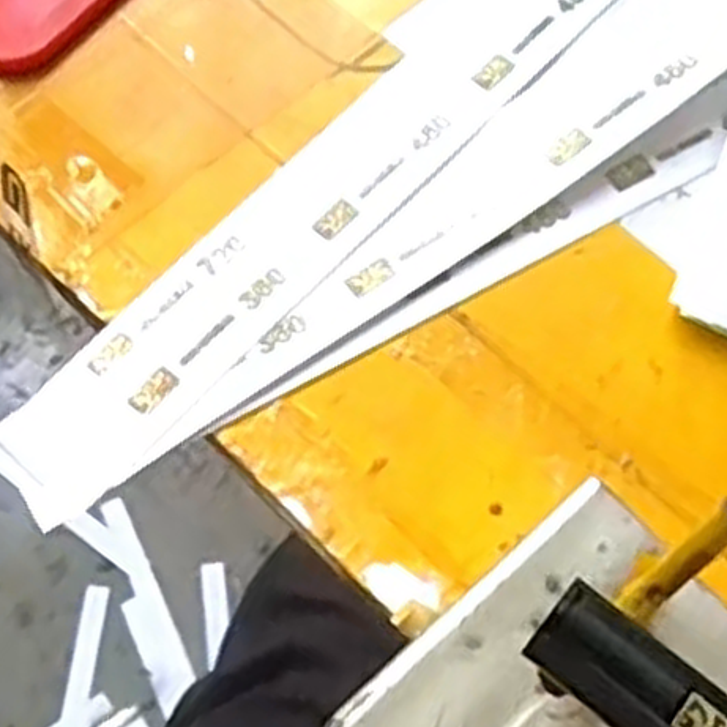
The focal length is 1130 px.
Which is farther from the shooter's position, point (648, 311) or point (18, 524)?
point (18, 524)

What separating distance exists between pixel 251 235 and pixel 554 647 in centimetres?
14.2

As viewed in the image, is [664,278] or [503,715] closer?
[503,715]

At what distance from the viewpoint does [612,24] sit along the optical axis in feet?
1.047

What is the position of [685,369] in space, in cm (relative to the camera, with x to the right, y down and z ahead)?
(8.0, 0.2, 28.0)

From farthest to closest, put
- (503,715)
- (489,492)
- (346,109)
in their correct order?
1. (346,109)
2. (489,492)
3. (503,715)

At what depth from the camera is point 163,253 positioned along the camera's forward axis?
29.0 cm

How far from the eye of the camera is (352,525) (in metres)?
0.264

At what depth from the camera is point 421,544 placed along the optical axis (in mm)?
262

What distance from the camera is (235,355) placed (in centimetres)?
27.8

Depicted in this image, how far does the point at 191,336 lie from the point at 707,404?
128 millimetres

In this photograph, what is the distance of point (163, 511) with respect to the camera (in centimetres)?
100.3

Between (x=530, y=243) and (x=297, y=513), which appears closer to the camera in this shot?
(x=297, y=513)

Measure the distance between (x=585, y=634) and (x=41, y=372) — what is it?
92.2 centimetres

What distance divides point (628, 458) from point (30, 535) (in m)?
0.808

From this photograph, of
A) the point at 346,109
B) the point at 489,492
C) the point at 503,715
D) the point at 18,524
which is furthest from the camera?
the point at 18,524

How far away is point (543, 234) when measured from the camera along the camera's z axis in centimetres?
29.3

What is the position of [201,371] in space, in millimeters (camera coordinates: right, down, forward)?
(-40, 2, 276)

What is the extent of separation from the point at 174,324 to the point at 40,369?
31.69 inches

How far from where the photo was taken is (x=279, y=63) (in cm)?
31.5

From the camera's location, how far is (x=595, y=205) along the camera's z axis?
0.296m

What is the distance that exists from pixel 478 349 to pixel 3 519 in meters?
0.797

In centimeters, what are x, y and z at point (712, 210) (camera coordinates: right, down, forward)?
(8.9, -3.9, 28.6)
